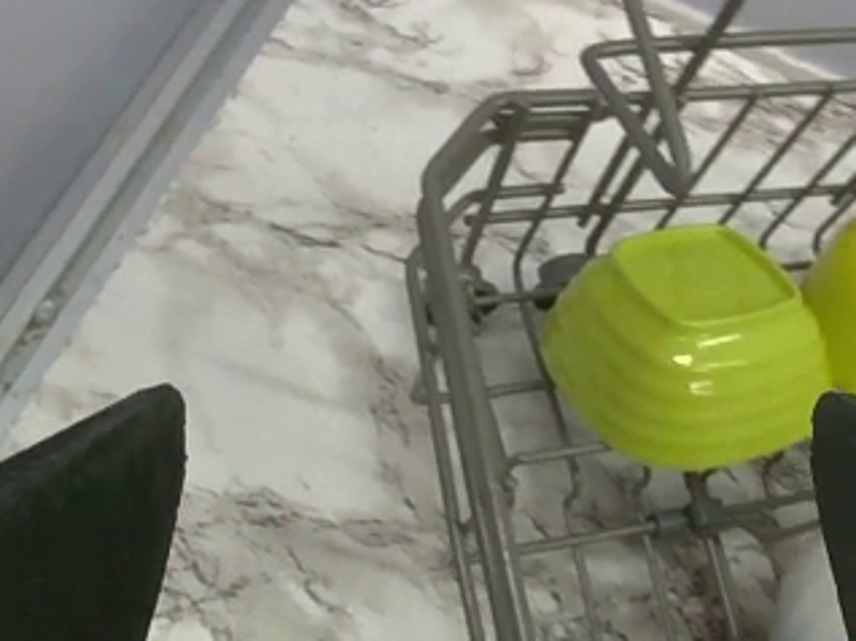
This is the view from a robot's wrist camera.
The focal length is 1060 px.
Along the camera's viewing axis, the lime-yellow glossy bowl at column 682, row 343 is 36.0 centimeters out.
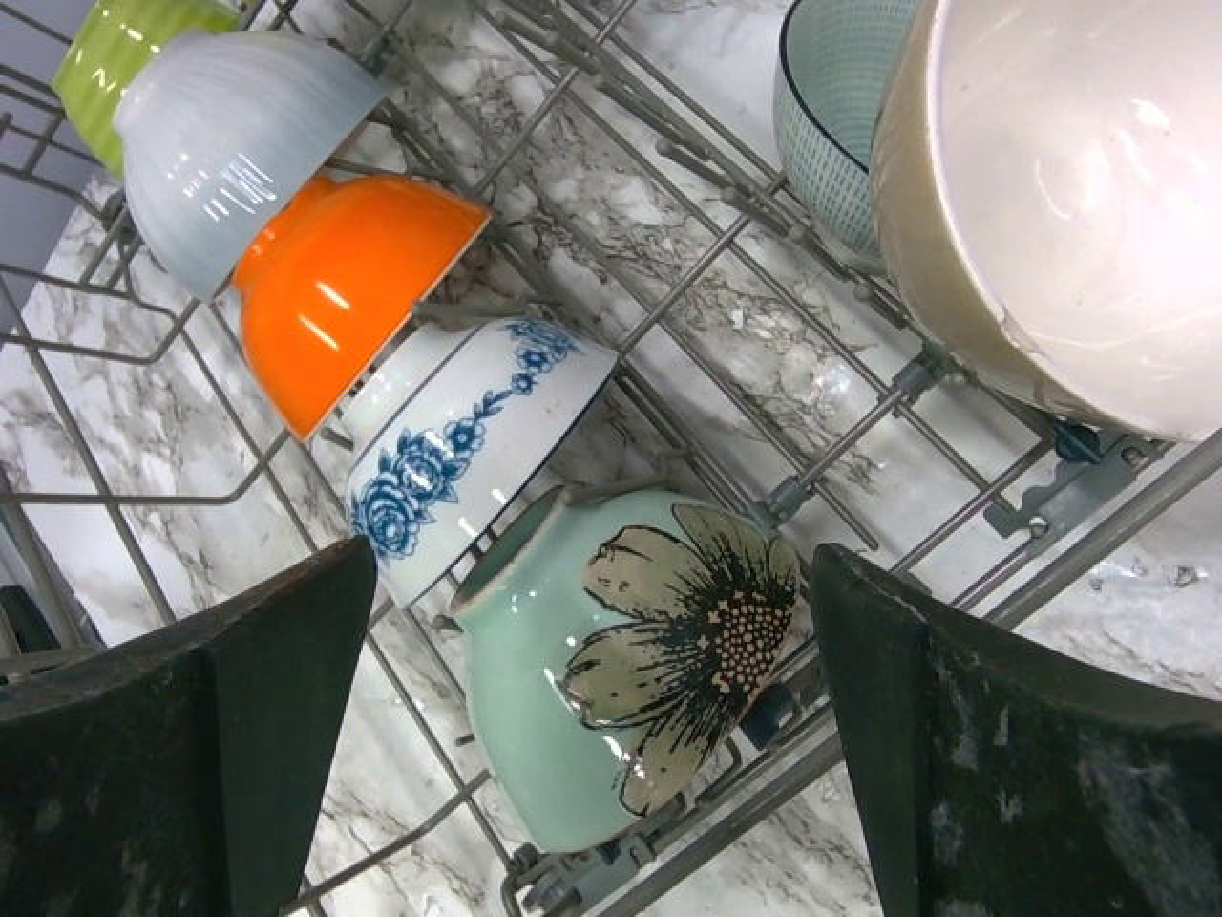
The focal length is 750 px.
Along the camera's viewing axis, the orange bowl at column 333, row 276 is 25.2 centimeters out.
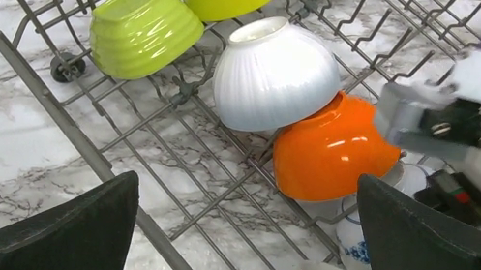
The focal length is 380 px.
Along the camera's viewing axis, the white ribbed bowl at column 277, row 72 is 29.9 centimeters out.
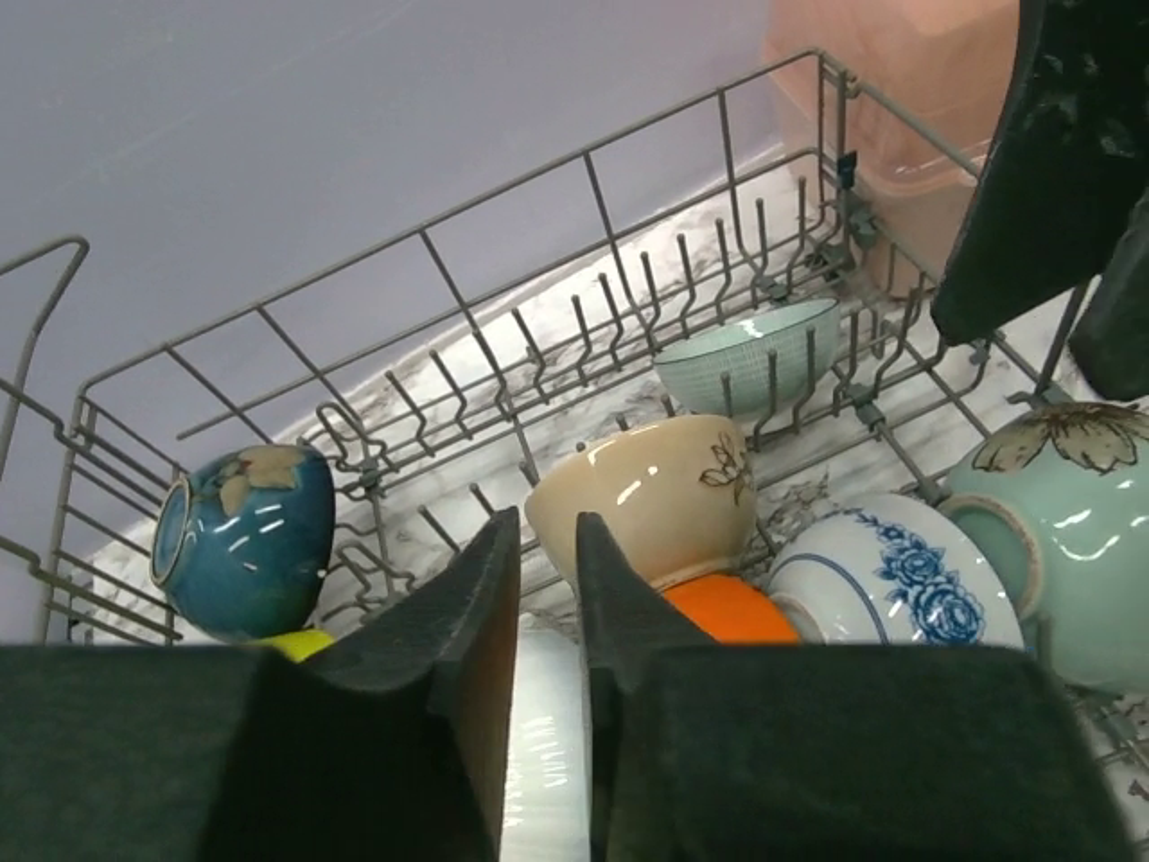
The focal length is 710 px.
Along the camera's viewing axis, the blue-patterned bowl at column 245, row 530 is 37.3 centimeters out.
